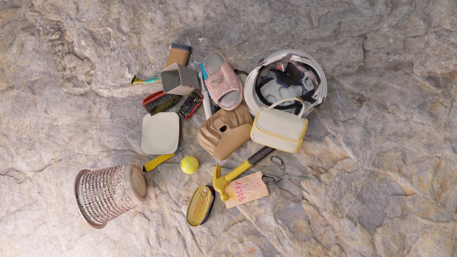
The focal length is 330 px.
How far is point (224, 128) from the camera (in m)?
1.077
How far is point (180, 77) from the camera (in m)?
1.159
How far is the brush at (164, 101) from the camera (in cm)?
124.8
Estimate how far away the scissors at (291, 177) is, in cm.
107.7
